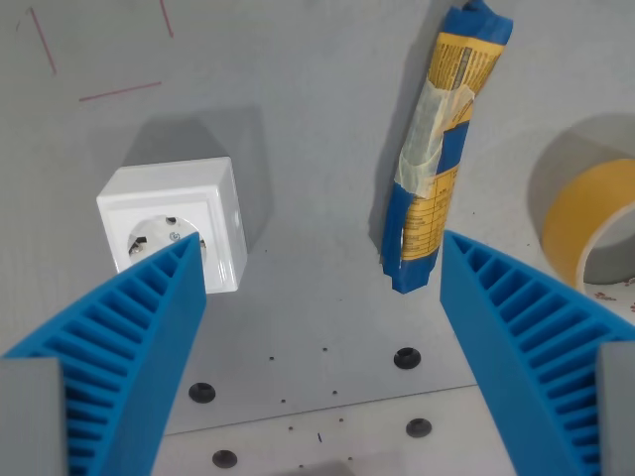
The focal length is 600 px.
[request] am i right that the surface at [57, 270] is further from camera than the white socket box @ [179, 223]
Return JSON.
[reply] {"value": true}
[request] am i right that the surface at [370, 184] is further from camera than the surface at [441, 396]
Return JSON.
[reply] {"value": false}
[request] Tell me the distance between the camera and the blue bag @ [437, 149]. (Unit: inches) Roughly is fine. Return JSON.
[reply] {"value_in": 12}
[request] I want to know how far the surface at [585, 124] is from the camera. (Unit: inches) Roughly is fine. Return JSON.
[reply] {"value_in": 13}
[request] distance from camera to the surface at [477, 147] (inches)? Roughly is fine. Return JSON.
[reply] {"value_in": 13}
[request] How far is the surface at [319, 20] from me, looking through this camera (inches)? Roughly is fine. Return JSON.
[reply] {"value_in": 12}
[request] How much distance separates the camera from the surface at [117, 109] (inches)? Roughly is fine. Return JSON.
[reply] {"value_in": 13}
